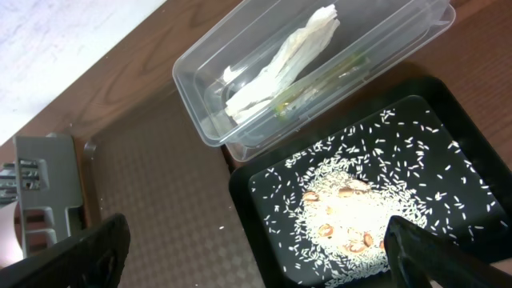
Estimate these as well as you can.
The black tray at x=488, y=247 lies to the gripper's right.
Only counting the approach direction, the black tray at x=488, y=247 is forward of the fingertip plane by 4.6 inches.
